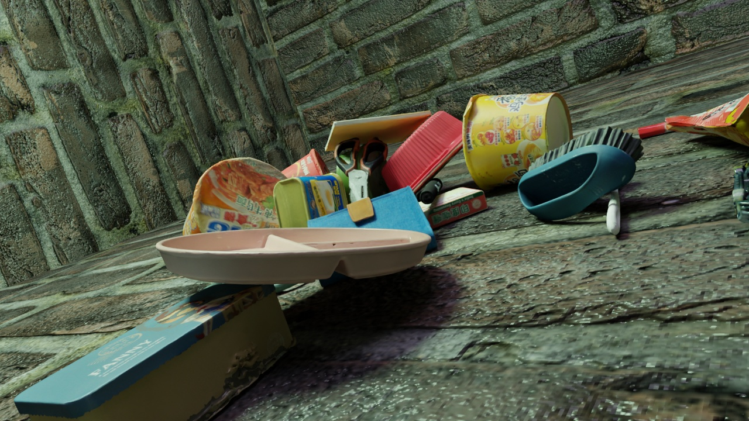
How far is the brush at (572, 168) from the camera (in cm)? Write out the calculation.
Opposite edges: (523, 205), (638, 138)
True size across the view ~ 12.8 cm
Apparent size = sqrt((638 - 523)**2 + (205 - 138)**2) = 133 px
Focal length ~ 540 px
Depth = focal length * true size / apparent size = 540 * 12.8 / 133 = 52.0 cm
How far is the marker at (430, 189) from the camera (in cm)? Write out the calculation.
Opposite edges: (440, 179), (419, 201)
True size across the view ~ 3.9 cm
Apparent size = sqrt((440 - 419)**2 + (201 - 179)**2) = 30 px
Depth = focal length * true size / apparent size = 540 * 3.9 / 30 = 70.2 cm
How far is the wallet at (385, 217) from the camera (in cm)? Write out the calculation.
Opposite edges: (320, 282), (436, 243)
True size across the view ~ 13.7 cm
Apparent size = sqrt((436 - 320)**2 + (282 - 243)**2) = 122 px
Depth = focal length * true size / apparent size = 540 * 13.7 / 122 = 60.6 cm
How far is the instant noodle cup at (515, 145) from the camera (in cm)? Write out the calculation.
Opposite edges: (462, 136), (573, 136)
True size across the view ~ 15.1 cm
Apparent size = 573 - 462 = 111 px
Depth = focal length * true size / apparent size = 540 * 15.1 / 111 = 73.5 cm
